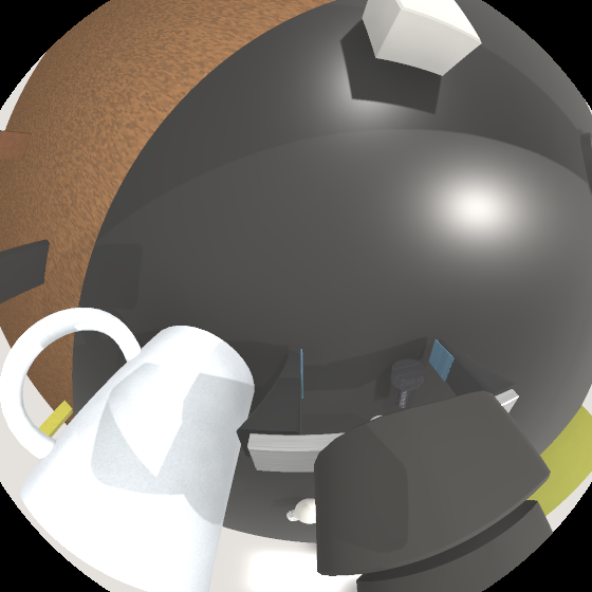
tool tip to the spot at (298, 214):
0.078 m
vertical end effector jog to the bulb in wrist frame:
0.218 m down
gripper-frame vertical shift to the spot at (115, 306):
0.023 m up
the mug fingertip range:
0.103 m
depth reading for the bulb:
0.158 m
